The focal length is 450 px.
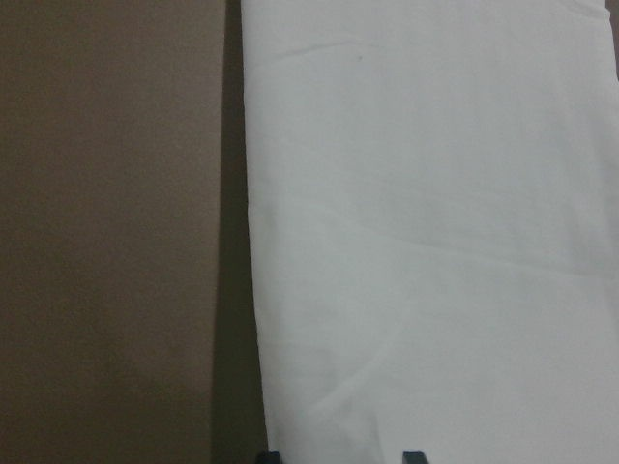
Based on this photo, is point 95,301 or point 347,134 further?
point 347,134

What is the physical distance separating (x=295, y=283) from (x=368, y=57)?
0.413 feet

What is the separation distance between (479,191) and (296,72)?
0.394ft

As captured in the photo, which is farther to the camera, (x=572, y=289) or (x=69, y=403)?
(x=572, y=289)

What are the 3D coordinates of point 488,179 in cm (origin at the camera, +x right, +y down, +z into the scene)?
(10.1, -3.1, 25.5)

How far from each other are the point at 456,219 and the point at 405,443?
111 mm

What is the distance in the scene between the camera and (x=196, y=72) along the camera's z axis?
17.8 cm

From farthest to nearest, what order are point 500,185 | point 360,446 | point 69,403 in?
point 500,185, point 360,446, point 69,403

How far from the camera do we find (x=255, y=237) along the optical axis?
0.567ft

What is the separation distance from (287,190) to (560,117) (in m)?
0.234

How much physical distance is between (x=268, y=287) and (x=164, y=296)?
0.038 metres

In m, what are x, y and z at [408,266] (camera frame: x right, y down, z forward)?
(0.046, 0.015, 0.208)

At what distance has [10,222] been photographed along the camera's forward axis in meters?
0.134

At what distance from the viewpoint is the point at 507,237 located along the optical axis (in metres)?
0.251

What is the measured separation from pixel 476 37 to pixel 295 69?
0.482ft

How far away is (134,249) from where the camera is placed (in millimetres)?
150

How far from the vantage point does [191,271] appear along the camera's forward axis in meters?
0.158

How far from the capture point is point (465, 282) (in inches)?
8.88

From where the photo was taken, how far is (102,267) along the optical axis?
0.144m

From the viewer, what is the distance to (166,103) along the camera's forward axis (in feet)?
0.552

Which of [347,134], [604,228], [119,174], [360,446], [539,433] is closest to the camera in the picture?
[119,174]

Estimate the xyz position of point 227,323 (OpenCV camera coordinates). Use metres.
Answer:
(-0.029, 0.032, 0.161)
